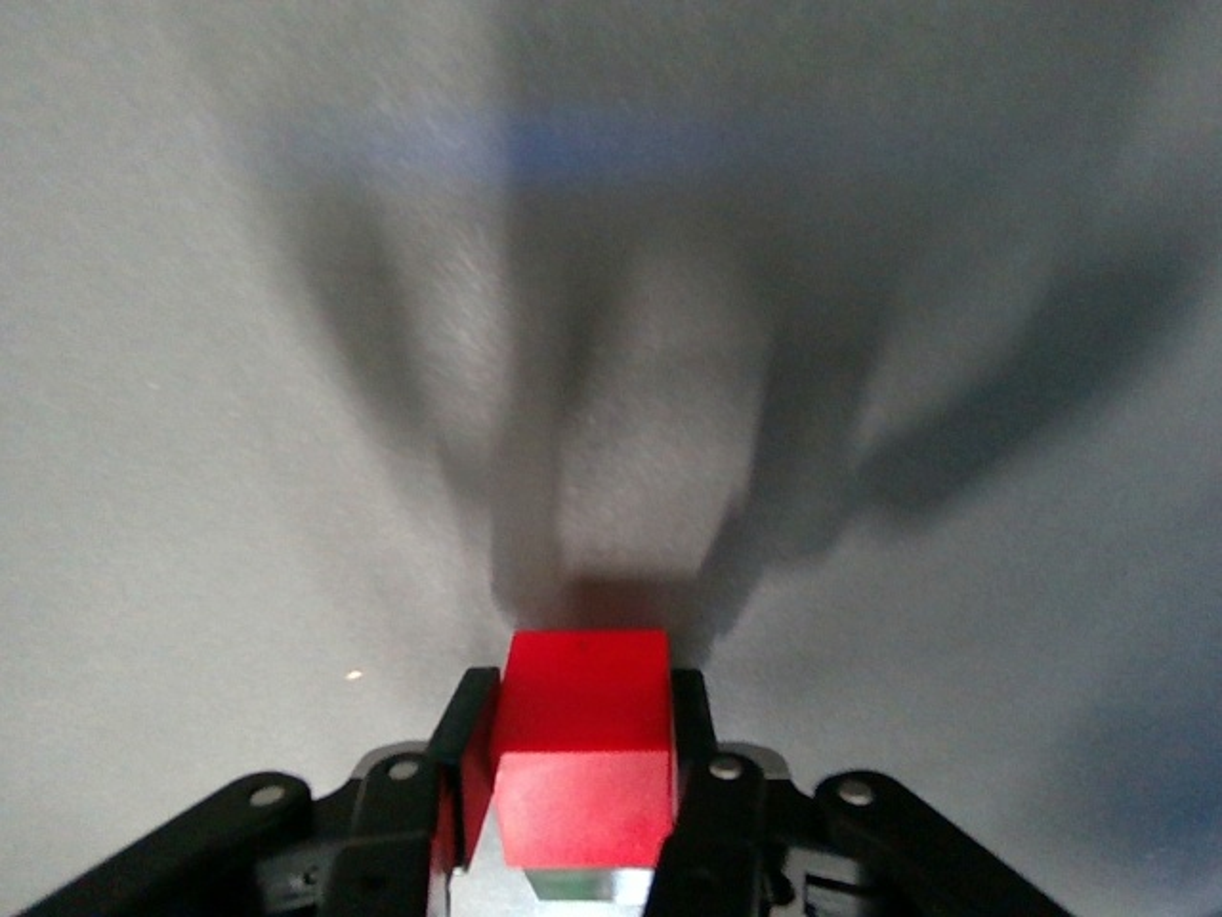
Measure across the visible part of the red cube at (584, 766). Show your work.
True span ~ 4.7 cm
Opposite edges: (584, 631), (584, 870)
Apparent span = 870 - 631 = 239 px
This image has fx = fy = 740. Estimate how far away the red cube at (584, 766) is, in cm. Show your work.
Depth = focal length * true span / apparent span = 740 * 4.7 / 239 = 14.6 cm
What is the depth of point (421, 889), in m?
0.085
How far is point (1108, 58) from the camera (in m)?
0.093
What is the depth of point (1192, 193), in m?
0.103
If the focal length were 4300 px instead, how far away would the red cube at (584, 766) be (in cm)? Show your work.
Depth = focal length * true span / apparent span = 4300 * 4.7 / 239 = 84.6 cm
